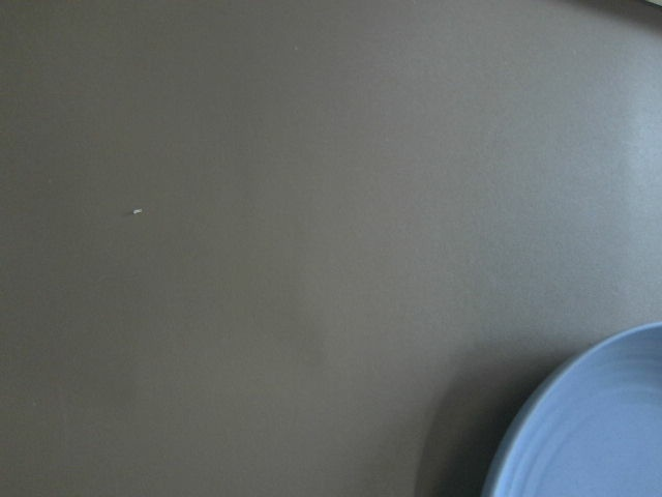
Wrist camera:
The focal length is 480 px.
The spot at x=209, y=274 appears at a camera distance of 0.209 m.
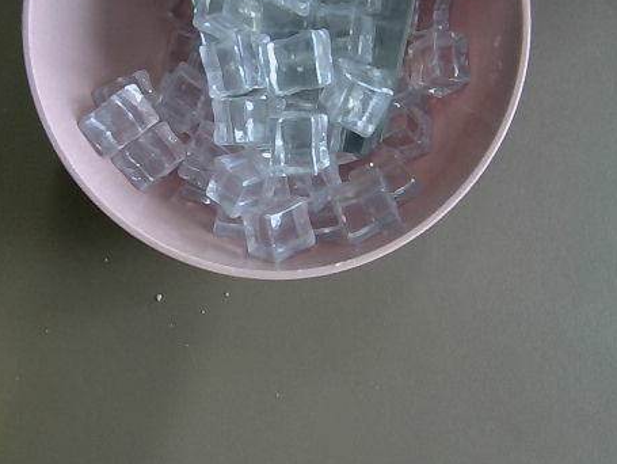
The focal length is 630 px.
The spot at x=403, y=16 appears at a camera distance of 0.254 m.
